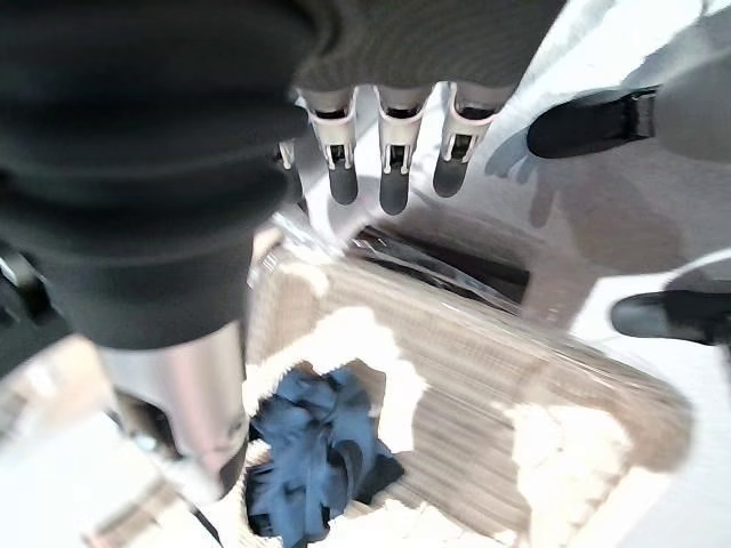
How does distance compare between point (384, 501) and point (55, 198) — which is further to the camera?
point (384, 501)

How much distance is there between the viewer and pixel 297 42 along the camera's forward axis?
0.054 metres

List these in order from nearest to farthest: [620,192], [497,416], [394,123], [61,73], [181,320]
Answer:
[61,73]
[181,320]
[394,123]
[497,416]
[620,192]

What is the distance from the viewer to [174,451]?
0.079 meters

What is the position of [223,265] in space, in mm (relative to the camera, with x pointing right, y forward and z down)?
(-22, 64, -5)

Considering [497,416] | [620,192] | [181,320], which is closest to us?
[181,320]

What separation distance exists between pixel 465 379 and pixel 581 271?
1.217 ft

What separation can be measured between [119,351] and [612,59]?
684mm

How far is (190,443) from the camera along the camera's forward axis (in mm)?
78

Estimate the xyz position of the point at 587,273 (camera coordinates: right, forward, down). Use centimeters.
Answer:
(37.2, 56.3, -2.8)

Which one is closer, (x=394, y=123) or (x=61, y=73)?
(x=61, y=73)

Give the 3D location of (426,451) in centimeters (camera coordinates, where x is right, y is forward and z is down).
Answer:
(7.5, 34.5, 15.3)

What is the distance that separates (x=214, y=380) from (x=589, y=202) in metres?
0.630

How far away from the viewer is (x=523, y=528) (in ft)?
1.029

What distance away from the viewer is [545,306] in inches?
23.49

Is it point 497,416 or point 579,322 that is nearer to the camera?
point 497,416

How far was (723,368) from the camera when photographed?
0.501m

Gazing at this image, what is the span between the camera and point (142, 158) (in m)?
0.047

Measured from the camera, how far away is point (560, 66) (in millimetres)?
531

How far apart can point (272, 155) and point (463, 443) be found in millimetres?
336

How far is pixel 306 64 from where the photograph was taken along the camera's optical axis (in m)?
0.068

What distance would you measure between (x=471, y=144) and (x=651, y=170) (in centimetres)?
53.3
